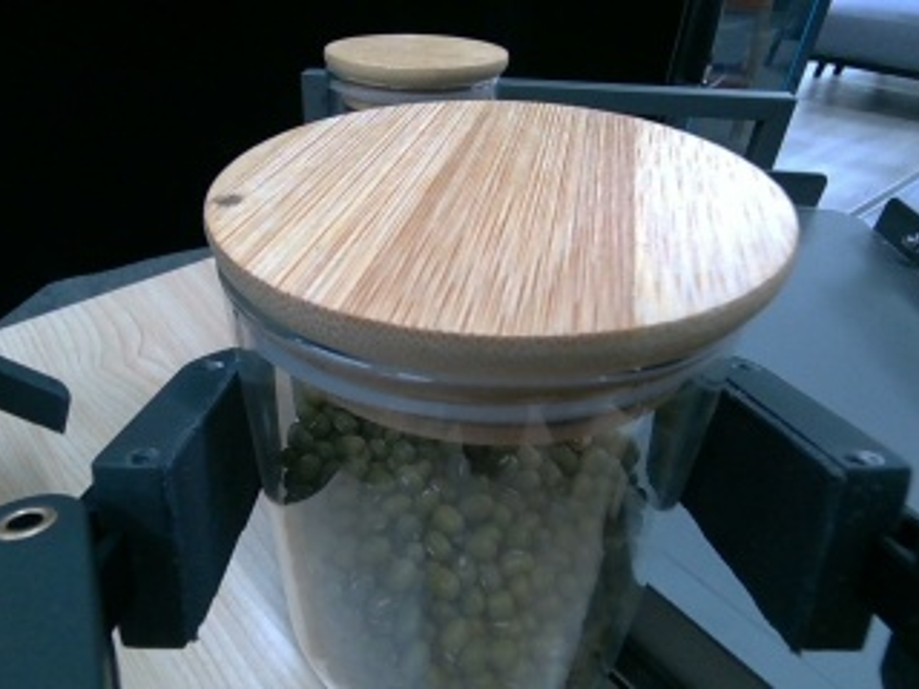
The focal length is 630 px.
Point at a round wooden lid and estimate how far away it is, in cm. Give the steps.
Pixel: (518, 242)
Endpoints: (211, 242), (796, 242)
Size in the image = 796 - 211 = 585 px
Actual size ≈ 6.0 cm
Depth = focal length * actual size / size in the image = 630 * 6.0 / 585 = 6.5 cm
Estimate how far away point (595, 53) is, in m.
1.06
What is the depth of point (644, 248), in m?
0.06
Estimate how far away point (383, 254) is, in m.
0.06
